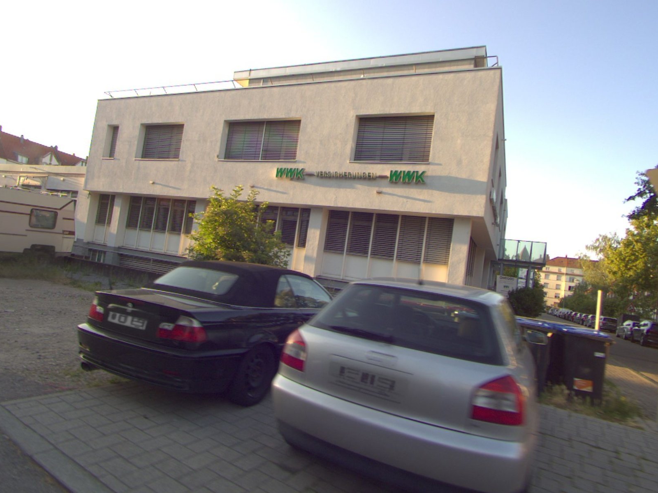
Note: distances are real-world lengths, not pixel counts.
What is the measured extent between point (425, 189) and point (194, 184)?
10.3 metres

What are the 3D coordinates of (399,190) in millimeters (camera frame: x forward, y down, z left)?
(14336, -1907, -2470)

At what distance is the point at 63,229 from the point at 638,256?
4064 centimetres

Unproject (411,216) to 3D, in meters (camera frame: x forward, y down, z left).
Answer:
(14.88, -1.04, -3.01)

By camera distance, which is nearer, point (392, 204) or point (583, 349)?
point (583, 349)

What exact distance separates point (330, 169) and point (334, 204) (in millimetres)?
1363

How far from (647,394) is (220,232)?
29.8 feet

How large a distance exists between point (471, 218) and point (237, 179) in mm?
9535

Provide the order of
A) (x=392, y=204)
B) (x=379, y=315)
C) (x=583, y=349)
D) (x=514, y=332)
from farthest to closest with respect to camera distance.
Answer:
(x=392, y=204) → (x=583, y=349) → (x=379, y=315) → (x=514, y=332)

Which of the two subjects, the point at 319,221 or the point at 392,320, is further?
the point at 319,221

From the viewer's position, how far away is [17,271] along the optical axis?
38.1 ft

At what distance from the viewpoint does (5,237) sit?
41.9 ft

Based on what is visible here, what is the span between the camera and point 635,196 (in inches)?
671

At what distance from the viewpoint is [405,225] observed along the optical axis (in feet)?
49.1

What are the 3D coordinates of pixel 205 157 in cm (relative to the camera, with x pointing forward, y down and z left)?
(1817, -382, 550)

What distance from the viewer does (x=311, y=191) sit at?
15776mm

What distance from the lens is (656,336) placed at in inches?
973

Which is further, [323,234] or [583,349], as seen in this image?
[323,234]

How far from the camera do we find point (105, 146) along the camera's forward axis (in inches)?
834

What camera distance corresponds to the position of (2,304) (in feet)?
26.1

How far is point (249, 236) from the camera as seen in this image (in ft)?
32.4

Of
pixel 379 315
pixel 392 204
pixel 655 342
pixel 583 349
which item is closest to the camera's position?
pixel 379 315

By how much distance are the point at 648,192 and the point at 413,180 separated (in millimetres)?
11023
